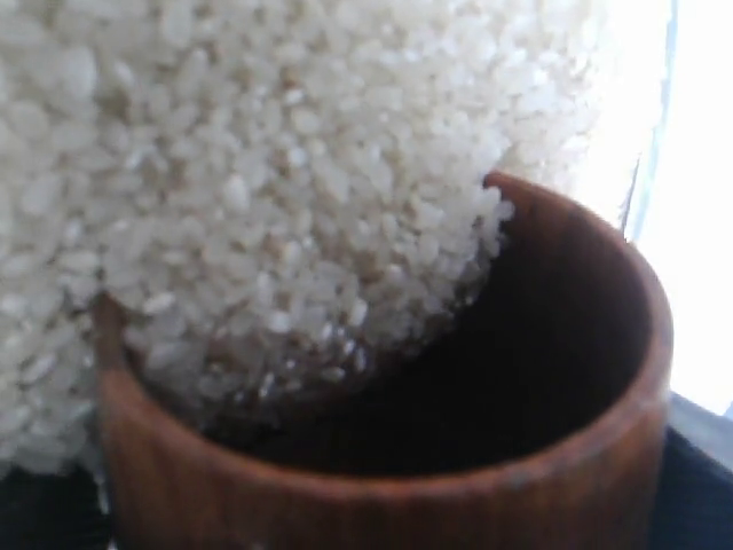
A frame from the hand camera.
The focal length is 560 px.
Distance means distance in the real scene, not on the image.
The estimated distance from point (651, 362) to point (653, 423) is 7 mm.
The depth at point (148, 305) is 71 mm.
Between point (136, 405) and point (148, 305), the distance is 14 mm.
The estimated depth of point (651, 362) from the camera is 68 mm.
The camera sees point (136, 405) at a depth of 61 mm.
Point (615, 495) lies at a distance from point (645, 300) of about 27 mm.
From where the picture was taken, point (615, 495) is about 64 mm away.
